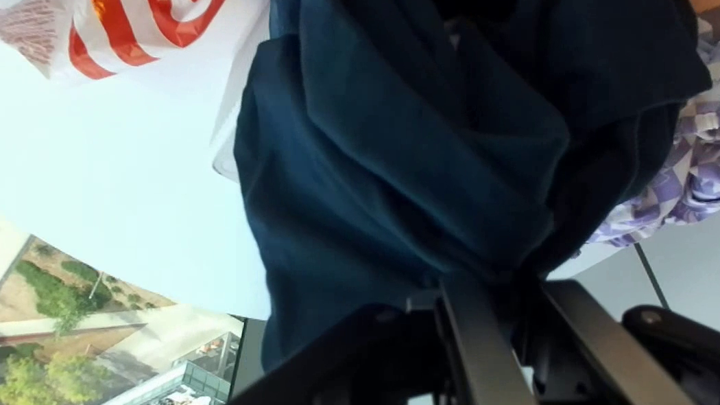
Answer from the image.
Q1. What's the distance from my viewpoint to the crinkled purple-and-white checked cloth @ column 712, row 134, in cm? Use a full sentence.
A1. In camera coordinates, the crinkled purple-and-white checked cloth @ column 712, row 134 has a depth of 25.9 cm.

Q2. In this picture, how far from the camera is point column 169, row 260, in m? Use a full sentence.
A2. From where the picture was taken, point column 169, row 260 is about 0.745 m away.

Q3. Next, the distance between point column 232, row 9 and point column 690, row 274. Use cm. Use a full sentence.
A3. Point column 232, row 9 and point column 690, row 274 are 109.1 cm apart.

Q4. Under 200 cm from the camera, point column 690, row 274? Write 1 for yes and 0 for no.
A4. 1

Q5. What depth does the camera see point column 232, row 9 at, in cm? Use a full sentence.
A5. The camera is separated from point column 232, row 9 by 46.1 cm.

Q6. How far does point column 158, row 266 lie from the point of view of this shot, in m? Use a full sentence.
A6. The depth of point column 158, row 266 is 0.757 m.

